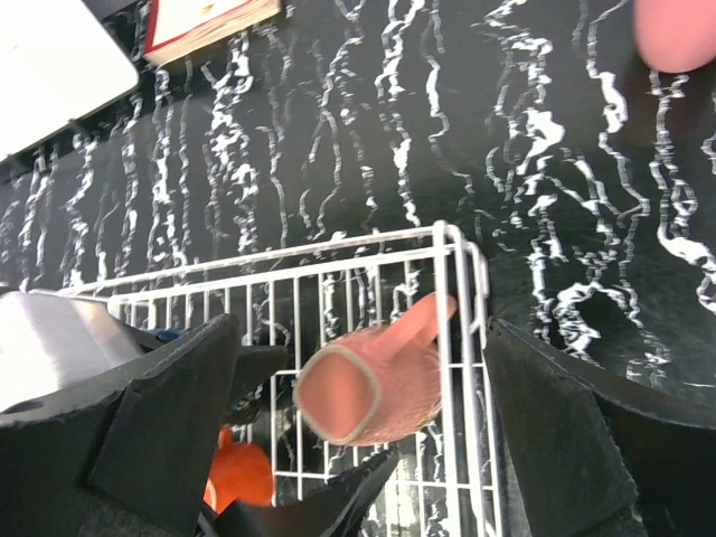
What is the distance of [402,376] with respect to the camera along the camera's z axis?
0.254 m

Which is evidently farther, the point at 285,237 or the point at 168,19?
the point at 168,19

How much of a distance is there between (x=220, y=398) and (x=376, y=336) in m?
0.140

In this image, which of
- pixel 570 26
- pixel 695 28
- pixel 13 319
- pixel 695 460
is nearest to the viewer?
pixel 695 460

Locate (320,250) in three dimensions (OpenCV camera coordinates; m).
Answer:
(-0.042, -0.023, 0.437)

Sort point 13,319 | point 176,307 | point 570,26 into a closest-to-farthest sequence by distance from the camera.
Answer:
point 13,319 → point 570,26 → point 176,307

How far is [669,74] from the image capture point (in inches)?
12.99

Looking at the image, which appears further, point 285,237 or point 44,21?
point 44,21

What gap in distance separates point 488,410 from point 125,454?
311mm

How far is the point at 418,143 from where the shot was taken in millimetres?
409

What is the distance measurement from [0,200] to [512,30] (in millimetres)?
799

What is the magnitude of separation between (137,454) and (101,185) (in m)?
0.627

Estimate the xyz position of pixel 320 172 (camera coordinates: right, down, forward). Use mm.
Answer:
(-43, -104, 451)

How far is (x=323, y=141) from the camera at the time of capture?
1.494ft

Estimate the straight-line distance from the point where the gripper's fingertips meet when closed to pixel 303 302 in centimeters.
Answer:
29.2

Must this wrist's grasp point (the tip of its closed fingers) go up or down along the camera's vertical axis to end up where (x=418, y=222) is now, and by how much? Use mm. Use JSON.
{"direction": "up", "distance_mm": 66}

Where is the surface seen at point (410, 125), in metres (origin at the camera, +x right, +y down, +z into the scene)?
(0.045, -0.140, 0.416)

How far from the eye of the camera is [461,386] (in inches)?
14.13

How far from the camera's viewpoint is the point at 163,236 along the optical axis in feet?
1.753

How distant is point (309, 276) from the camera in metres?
0.437

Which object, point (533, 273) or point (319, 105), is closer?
point (533, 273)

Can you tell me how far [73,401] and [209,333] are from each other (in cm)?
4.8

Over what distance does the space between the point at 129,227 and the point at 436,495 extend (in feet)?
1.584

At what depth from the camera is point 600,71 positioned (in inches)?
13.84

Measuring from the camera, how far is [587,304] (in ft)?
1.083

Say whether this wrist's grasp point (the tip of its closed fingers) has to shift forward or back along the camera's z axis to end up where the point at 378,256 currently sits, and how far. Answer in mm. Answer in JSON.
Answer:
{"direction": "forward", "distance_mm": 193}

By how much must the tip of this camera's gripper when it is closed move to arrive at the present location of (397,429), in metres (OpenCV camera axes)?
(0.023, 0.074, 0.112)
